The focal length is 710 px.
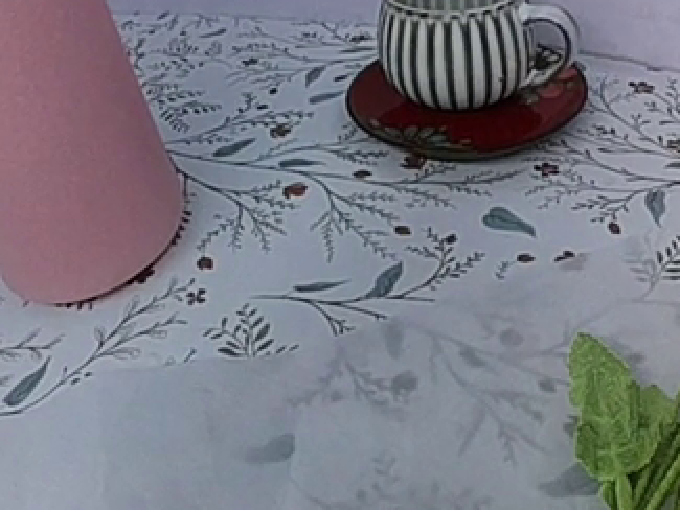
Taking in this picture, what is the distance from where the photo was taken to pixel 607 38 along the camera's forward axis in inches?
19.39

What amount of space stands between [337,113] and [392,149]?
6.5cm

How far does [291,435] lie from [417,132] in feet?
0.719

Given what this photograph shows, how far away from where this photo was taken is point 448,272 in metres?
0.354

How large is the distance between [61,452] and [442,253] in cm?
21.3

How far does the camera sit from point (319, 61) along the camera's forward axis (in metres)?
0.561

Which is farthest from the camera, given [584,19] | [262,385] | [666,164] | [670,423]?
[584,19]

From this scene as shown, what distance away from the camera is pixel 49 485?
11.53 inches

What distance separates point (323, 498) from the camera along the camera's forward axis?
27.0 centimetres

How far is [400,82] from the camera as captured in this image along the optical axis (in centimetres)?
43.9

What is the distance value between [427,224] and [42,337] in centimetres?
22.2

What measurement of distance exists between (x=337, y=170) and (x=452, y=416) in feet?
0.655

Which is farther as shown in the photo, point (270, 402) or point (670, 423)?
point (270, 402)

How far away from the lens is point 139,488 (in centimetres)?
28.6

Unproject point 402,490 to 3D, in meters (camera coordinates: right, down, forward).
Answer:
(0.024, 0.092, 0.267)

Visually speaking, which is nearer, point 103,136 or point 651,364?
point 651,364

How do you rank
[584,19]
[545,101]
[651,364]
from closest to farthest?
[651,364], [545,101], [584,19]

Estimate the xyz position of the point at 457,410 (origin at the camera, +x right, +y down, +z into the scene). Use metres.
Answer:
(0.049, 0.065, 0.291)

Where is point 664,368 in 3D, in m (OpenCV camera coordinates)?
(0.142, 0.049, 0.286)

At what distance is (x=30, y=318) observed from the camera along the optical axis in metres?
0.384

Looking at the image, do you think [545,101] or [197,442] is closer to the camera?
[197,442]

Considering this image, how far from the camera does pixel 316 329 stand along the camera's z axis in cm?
34.2

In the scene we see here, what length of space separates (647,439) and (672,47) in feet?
1.114
